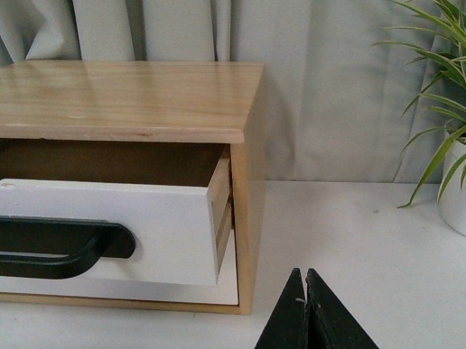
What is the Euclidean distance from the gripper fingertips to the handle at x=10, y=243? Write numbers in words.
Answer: twenty-three centimetres
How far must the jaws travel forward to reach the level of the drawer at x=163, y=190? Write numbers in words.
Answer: twelve centimetres
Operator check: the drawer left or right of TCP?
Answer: left
